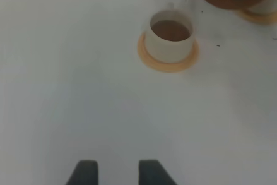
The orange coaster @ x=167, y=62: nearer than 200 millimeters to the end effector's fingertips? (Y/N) N
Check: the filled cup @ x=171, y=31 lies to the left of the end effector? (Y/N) N
